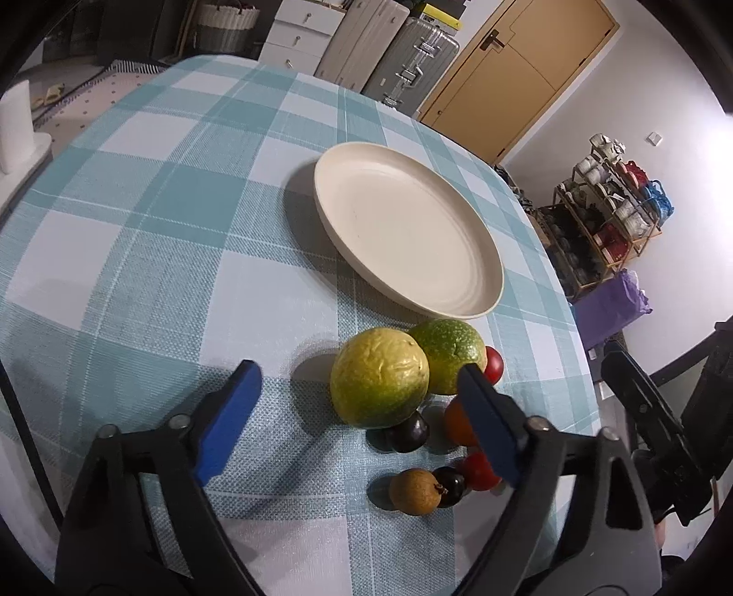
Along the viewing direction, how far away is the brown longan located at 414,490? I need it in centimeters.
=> about 11.0 centimeters
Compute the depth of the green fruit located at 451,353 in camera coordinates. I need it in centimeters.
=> about 14.3 centimeters
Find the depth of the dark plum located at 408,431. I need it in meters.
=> about 0.131 meters
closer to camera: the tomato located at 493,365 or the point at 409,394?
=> the point at 409,394
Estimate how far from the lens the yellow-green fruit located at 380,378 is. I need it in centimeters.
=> about 11.4 centimeters
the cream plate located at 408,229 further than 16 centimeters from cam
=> yep
